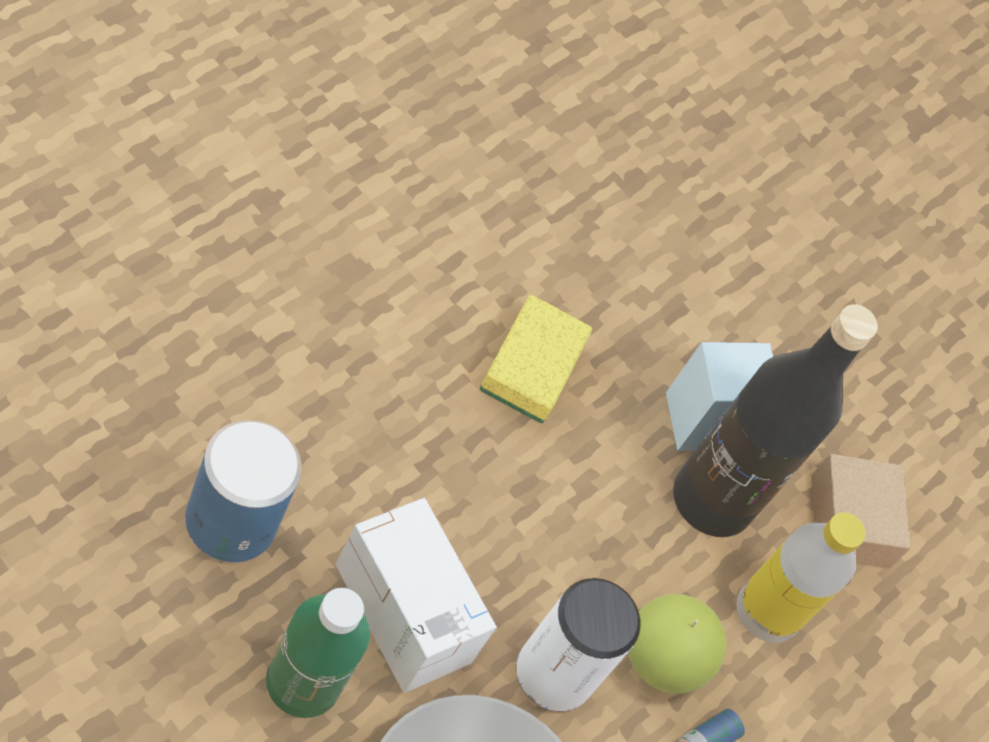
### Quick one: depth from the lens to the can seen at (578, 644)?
5.1 ft

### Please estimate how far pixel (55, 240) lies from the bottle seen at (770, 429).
2.0 ft

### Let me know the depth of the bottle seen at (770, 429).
5.3 ft

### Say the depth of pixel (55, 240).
5.7 ft

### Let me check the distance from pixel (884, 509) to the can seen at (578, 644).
1.2 ft

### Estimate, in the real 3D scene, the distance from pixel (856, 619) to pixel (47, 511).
2.2 ft

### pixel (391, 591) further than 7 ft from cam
No

